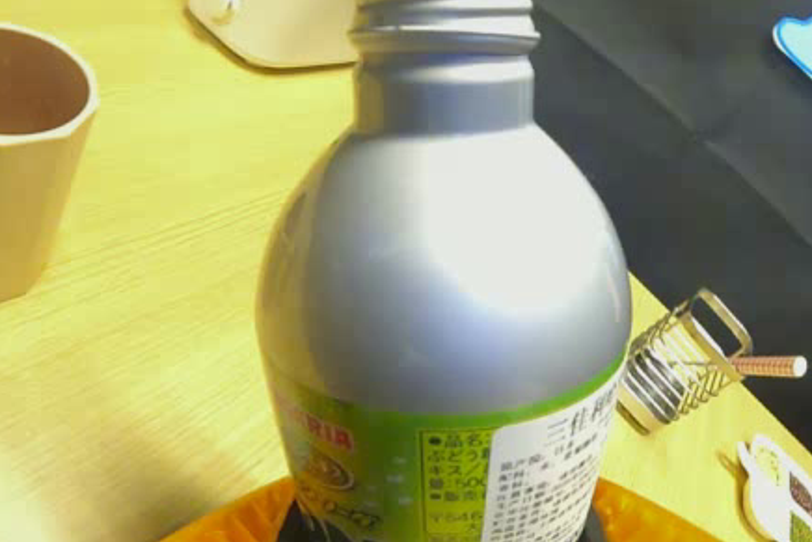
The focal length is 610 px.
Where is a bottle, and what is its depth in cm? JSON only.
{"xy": [440, 304], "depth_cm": 7.7}
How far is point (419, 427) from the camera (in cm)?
8.1
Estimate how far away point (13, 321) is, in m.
0.231
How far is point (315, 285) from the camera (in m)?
0.082
